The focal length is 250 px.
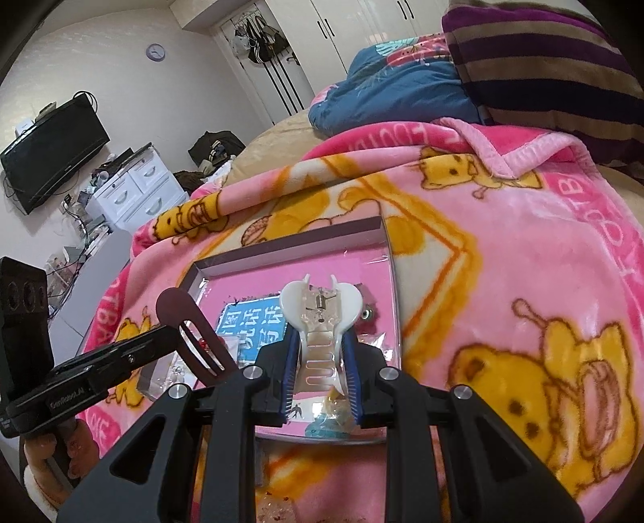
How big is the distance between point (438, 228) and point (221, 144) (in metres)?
2.144

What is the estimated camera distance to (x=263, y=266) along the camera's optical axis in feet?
1.136

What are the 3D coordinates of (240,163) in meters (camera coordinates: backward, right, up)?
(-0.887, -0.317, 0.404)

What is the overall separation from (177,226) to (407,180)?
47.2 cm

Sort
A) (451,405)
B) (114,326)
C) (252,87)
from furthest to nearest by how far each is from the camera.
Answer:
(252,87)
(114,326)
(451,405)

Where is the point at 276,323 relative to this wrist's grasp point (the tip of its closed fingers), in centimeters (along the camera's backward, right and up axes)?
(-13.2, -4.9, -2.6)

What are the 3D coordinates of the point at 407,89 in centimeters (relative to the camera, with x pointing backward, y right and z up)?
(-36.9, 16.9, 34.2)

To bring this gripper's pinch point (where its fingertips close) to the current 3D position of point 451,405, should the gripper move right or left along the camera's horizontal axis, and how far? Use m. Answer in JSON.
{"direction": "right", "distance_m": 0.041}

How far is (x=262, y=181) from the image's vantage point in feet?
1.411

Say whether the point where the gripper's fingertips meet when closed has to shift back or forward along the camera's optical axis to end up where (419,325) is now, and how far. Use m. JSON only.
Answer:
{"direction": "forward", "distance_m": 0.076}

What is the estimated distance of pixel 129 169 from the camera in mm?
1052

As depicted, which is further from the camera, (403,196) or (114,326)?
(114,326)

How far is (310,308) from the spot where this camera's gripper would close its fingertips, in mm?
23

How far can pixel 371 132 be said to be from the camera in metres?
0.400

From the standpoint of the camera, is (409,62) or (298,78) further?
(298,78)

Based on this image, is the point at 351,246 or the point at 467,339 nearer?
the point at 467,339

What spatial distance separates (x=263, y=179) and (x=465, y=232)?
352 millimetres

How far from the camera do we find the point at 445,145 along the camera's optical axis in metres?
0.346

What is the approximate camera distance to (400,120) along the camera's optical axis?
400mm

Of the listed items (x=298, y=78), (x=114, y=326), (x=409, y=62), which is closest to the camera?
(x=409, y=62)

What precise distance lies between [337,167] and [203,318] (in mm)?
335

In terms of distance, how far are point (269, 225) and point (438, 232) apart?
0.922 ft

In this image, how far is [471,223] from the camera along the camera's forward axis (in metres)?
0.249

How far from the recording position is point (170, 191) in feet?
4.382

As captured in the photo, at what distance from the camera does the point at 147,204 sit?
3.875ft

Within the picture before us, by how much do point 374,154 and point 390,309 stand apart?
285 mm

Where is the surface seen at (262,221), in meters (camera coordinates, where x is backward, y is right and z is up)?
(-0.443, -0.108, 0.083)
